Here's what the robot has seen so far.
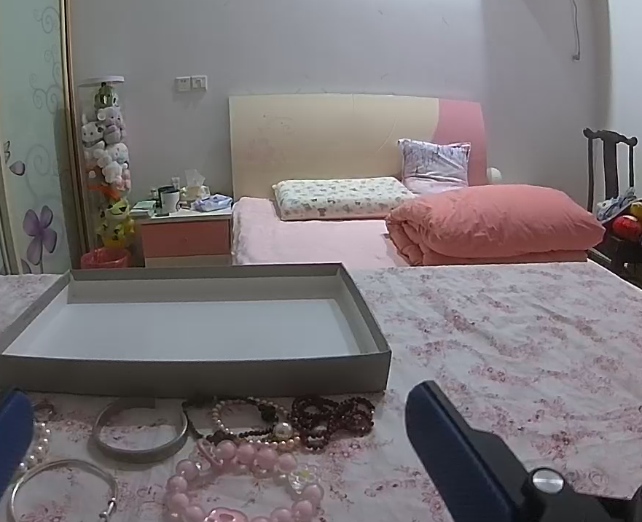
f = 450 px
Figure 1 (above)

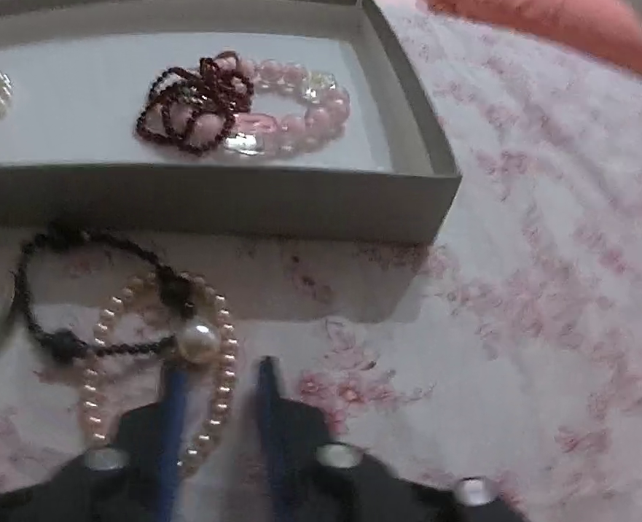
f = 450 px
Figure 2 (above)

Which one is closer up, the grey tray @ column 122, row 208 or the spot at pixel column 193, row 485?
The spot at pixel column 193, row 485 is nearer.
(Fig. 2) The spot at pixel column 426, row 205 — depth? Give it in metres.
0.15 m or so.
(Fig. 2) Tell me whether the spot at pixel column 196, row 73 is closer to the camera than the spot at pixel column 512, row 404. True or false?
False
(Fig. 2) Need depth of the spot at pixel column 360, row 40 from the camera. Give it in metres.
0.27 m, roughly.
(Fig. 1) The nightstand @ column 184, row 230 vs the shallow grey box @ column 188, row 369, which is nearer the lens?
Closer: the shallow grey box
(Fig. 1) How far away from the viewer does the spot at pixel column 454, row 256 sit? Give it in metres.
1.35 m, roughly.
